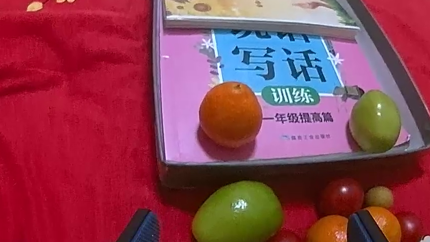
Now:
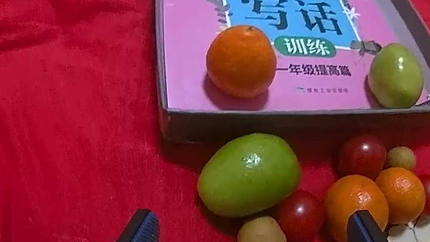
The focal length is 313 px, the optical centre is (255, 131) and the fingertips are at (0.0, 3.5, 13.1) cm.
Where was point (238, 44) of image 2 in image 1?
[227, 101]
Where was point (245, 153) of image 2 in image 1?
[234, 199]
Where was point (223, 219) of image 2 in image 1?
out of view
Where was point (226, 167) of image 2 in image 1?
[217, 211]
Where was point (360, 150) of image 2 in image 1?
[339, 193]
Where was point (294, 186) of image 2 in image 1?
[277, 226]
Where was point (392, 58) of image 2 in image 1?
[371, 105]
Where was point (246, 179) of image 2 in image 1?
[234, 222]
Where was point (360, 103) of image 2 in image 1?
[342, 147]
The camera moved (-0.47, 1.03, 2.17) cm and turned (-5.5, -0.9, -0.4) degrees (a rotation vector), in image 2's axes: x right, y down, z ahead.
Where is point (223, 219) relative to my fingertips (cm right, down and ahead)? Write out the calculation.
In image 1: out of view, so can't triangulate
Estimated depth ~ 16.1 cm
Right of the camera ~ -1.7 cm
Down from the camera ~ 4.7 cm
Offset = (right, down, depth) - fingertips = (-1.7, 4.7, 16.1) - (0.0, 3.5, 13.1) = (-1.7, 1.2, 3.0) cm
Is that point where the fingertips would close? no
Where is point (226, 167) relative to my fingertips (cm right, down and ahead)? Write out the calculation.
In image 1: (217, 211)
Lens distortion: too large to triangulate
Estimated depth ~ 14.7 cm
Right of the camera = (x - centre x) * depth / focal length = (226 - 255) * 14.7 / 313 = -1.4 cm
Down from the camera = (y - centre y) * depth / focal length = (167 - 131) * 14.7 / 313 = 1.7 cm
Offset = (right, down, depth) - fingertips = (-1.4, 1.7, 14.7) - (0.0, 3.5, 13.1) = (-1.4, -1.8, 1.6) cm
Is that point where the fingertips would close? no
